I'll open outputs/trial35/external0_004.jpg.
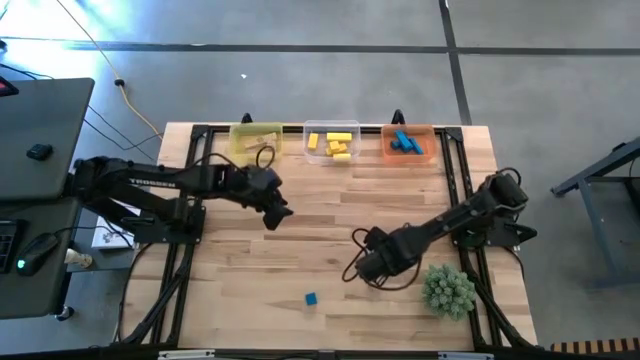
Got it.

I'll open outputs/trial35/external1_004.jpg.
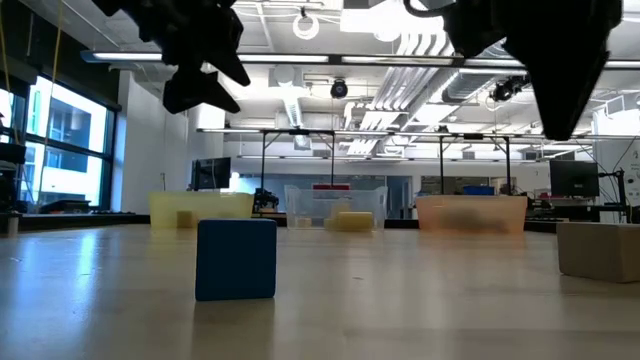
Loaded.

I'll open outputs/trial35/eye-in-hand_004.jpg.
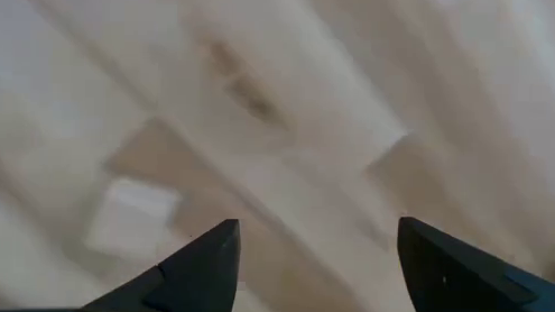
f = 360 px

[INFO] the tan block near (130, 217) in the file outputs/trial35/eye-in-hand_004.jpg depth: 19.3 cm
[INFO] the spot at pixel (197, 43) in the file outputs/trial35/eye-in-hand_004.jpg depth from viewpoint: 18.0 cm
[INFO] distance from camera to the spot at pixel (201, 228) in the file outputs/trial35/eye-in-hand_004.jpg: 20.0 cm
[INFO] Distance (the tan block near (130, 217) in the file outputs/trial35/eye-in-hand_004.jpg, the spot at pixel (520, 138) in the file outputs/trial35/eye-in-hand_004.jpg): 23.2 cm
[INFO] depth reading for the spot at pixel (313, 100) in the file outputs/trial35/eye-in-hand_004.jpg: 19.4 cm
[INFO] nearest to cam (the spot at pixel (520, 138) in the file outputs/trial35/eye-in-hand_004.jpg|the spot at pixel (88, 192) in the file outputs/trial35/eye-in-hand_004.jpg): the spot at pixel (88, 192) in the file outputs/trial35/eye-in-hand_004.jpg
